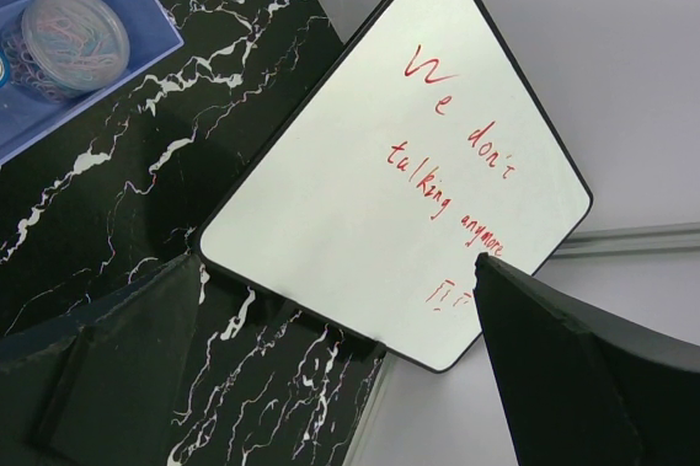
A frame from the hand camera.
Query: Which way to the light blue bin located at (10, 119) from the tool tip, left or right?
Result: Left, judging by the image.
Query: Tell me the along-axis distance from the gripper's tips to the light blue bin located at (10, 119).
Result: Approx. 14.9 centimeters.
